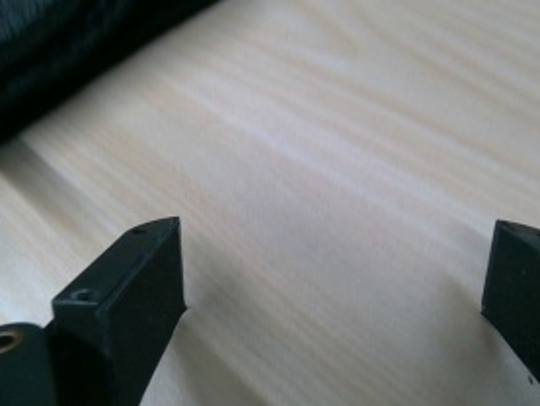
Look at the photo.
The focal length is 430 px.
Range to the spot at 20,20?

131 millimeters

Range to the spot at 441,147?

128 millimeters

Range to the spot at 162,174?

128 millimeters

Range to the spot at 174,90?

144 millimeters

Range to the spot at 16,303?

110 millimeters

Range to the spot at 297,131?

133 millimeters

